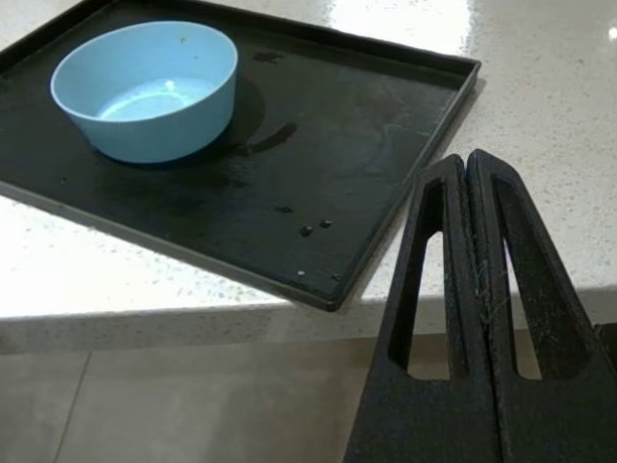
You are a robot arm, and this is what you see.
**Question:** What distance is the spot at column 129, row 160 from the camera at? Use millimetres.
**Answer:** About 446 mm.

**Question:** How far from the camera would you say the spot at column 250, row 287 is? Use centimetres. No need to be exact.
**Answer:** About 37 cm.

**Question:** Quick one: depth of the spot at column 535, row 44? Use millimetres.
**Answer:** About 515 mm.

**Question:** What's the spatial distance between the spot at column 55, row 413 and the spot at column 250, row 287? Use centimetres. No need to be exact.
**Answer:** About 110 cm.

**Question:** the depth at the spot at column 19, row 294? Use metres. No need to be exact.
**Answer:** About 0.39 m.

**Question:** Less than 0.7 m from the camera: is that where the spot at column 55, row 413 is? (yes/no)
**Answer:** No.

